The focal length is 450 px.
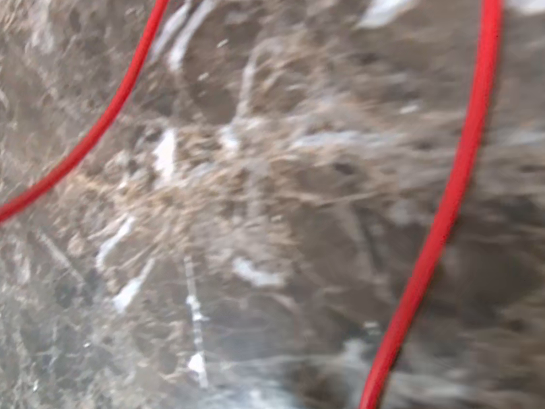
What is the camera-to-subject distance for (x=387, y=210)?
0.100 m

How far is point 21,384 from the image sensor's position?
7.06 inches

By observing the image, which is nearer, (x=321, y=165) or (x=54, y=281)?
(x=321, y=165)

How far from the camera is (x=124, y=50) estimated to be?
150 mm

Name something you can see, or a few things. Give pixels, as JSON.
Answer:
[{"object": "red cable", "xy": [482, 83]}]

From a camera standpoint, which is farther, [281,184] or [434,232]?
[281,184]

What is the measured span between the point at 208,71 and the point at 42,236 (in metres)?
0.096

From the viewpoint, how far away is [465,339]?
9.1 centimetres

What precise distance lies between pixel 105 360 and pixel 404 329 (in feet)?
0.337

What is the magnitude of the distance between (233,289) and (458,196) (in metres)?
0.061

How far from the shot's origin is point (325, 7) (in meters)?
0.110

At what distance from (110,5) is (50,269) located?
0.308 ft

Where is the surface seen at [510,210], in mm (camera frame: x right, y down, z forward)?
(45, 1, 87)

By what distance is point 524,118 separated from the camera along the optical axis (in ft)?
0.283

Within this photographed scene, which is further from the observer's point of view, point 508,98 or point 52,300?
point 52,300

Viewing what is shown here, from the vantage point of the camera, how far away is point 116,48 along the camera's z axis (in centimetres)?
15.3

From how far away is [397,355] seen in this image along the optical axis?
9.8cm

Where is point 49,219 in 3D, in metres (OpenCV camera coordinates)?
(-0.086, 0.006, 0.172)
